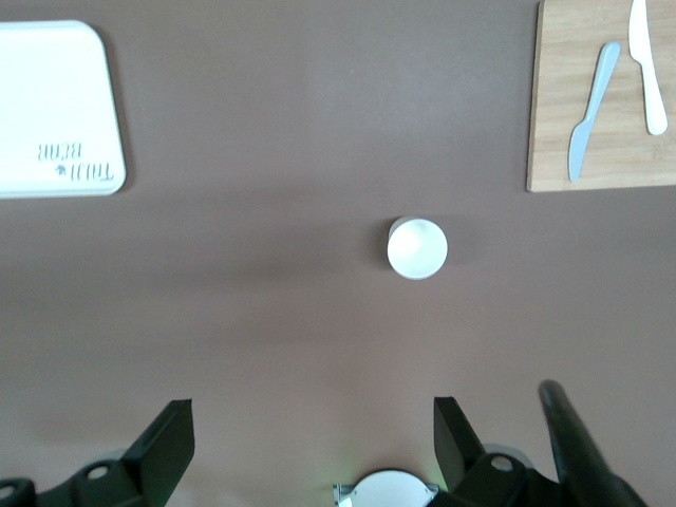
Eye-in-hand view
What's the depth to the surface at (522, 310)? 25 inches
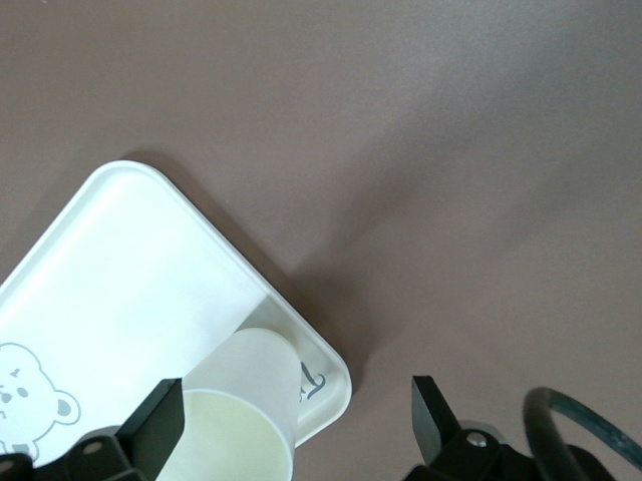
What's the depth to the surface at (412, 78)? 8 inches
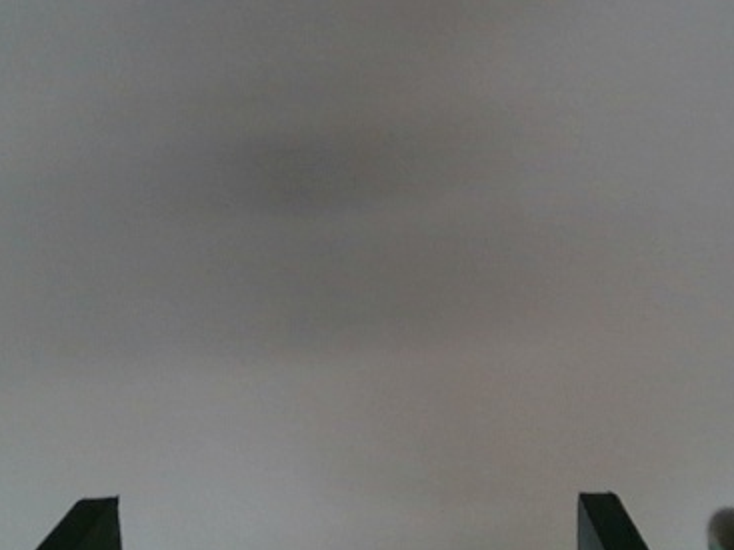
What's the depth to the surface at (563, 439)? 18 inches
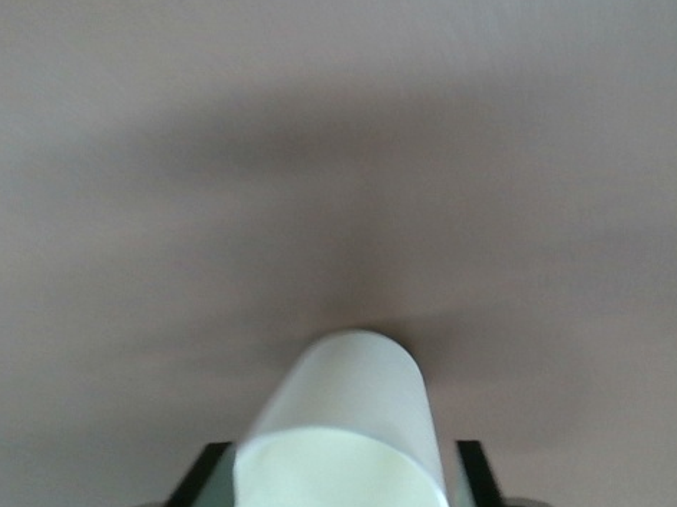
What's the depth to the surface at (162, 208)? 9 inches
